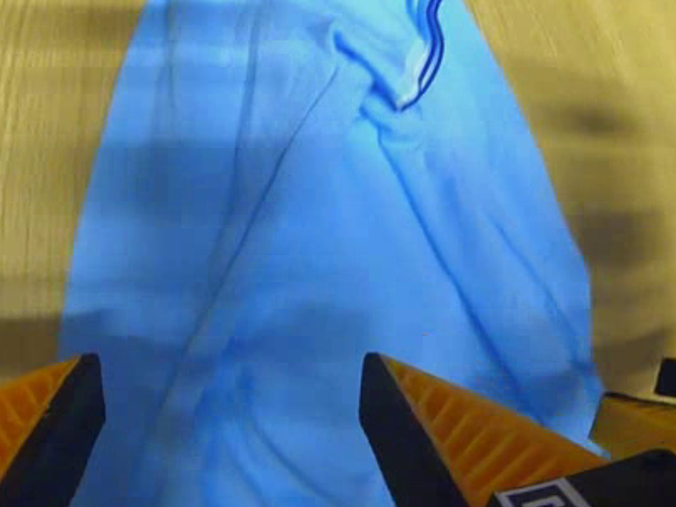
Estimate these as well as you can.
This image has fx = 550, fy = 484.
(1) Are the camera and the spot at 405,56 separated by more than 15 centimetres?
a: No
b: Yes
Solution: b: Yes
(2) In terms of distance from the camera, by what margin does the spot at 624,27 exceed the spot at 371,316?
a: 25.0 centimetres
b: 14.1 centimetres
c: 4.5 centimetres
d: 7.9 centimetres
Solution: b: 14.1 centimetres
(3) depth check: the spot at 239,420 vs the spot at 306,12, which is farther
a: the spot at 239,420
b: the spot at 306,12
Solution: b: the spot at 306,12
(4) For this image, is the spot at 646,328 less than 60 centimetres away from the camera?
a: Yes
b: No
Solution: a: Yes
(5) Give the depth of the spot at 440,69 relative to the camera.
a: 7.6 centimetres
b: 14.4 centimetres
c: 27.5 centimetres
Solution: c: 27.5 centimetres
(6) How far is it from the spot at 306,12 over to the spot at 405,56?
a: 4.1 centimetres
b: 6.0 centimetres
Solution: b: 6.0 centimetres
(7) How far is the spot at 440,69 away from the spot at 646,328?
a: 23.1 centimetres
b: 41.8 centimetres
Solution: a: 23.1 centimetres
